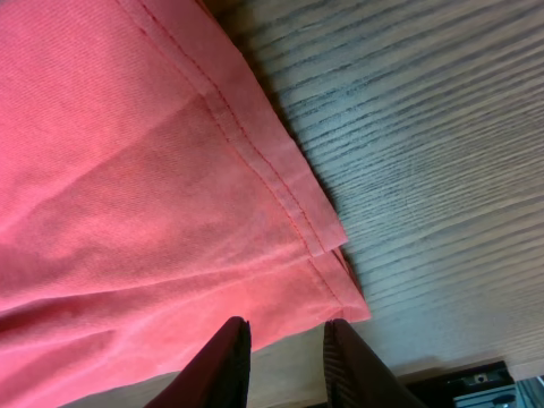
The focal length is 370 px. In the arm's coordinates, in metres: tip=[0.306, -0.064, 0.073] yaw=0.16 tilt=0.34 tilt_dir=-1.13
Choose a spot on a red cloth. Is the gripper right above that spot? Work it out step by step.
Red cloth: pixel (132, 217)
Spot straight below the gripper: (269, 168)
Offset right in the picture ≈ -0.057 m
Offset up in the picture ≈ -0.014 m
Picture right, in the arm's axes = (cos(yaw), sin(yaw)) = (cos(0.16), sin(0.16)) = (0.987, 0.159)
Picture up, in the arm's axes = (-sin(yaw), cos(yaw)) = (-0.159, 0.987)
Move = offset right · picture right + offset up · picture up = -0.057 · (0.987, 0.159) + (-0.014) · (-0.159, 0.987) = (-0.054, -0.023) m
New position = tip + move = (0.306, -0.064) + (-0.054, -0.023) = (0.252, -0.087) m
Length of the move = √((-0.054)² + (-0.023)²) = 0.059 m
Lined up (within 0.02 m)? 0.059 ≥ 0.02, so no
